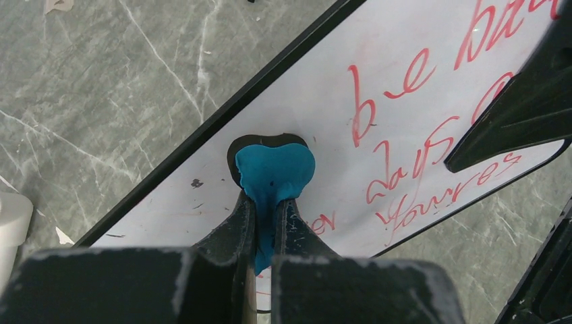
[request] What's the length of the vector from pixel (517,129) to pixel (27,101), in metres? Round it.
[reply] 0.46 m
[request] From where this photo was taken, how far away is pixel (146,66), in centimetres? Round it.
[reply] 35 cm
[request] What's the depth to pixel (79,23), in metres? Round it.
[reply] 0.35 m
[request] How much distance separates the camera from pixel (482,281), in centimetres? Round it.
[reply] 32 cm
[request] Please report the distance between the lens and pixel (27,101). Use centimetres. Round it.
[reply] 33 cm
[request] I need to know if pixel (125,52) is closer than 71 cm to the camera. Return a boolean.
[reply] true
